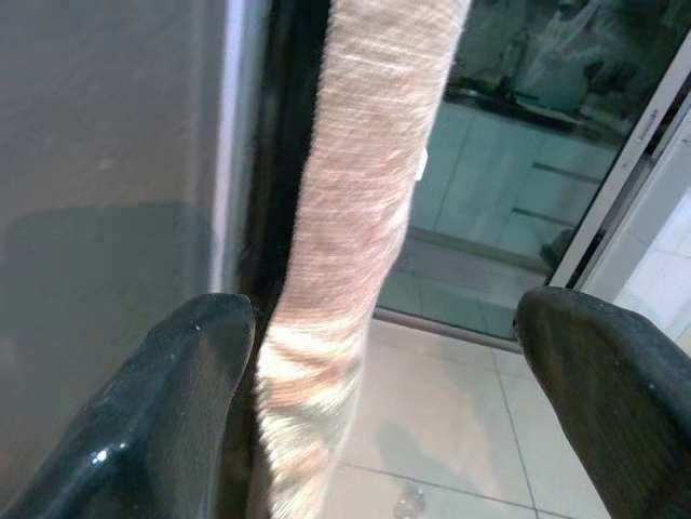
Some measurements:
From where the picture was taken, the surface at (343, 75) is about 9.5cm away.
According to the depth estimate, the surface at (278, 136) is 10.5cm from the camera.
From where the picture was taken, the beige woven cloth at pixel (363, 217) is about 11.5cm away.
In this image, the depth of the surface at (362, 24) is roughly 9.1cm.
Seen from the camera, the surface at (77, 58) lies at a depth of 9.9cm.
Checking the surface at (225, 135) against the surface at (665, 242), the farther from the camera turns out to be the surface at (665, 242).
